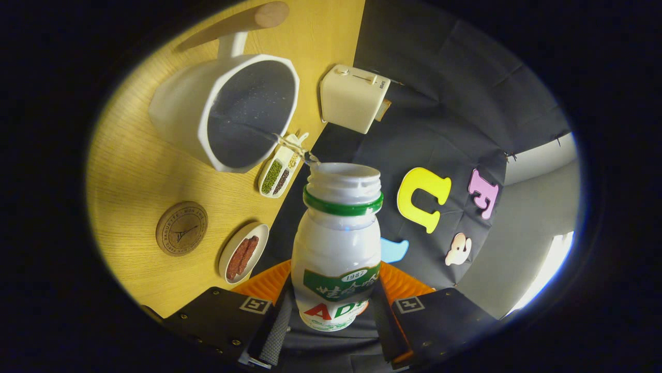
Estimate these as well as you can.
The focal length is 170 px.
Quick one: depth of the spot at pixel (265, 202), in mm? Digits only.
436
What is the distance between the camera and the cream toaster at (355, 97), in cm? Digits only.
36.7
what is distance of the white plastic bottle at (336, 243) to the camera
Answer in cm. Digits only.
8.2
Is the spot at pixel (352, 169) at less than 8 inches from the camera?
yes
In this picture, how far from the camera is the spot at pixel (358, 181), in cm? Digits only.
7.8
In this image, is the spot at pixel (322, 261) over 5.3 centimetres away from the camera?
yes
